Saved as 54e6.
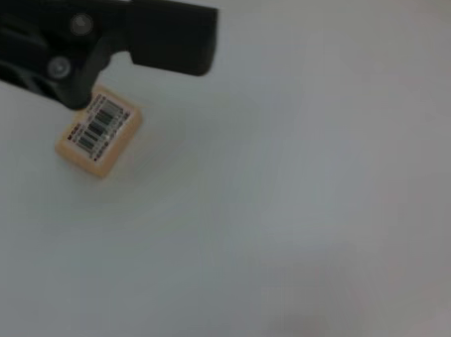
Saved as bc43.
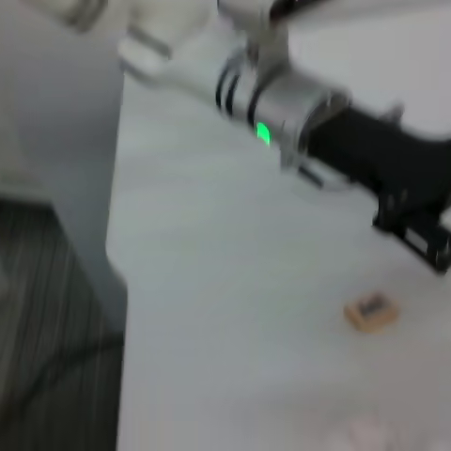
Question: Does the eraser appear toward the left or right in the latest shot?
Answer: right

